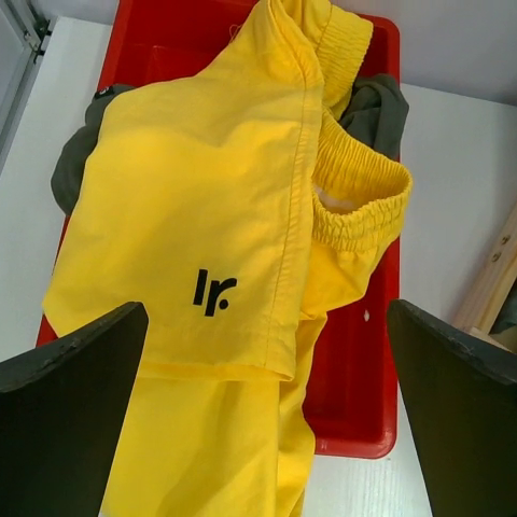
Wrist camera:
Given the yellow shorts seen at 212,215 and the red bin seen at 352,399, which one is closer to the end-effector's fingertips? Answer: the yellow shorts
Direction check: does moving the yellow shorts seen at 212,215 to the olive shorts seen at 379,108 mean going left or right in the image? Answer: right
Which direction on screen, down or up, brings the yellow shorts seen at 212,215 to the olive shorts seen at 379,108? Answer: up
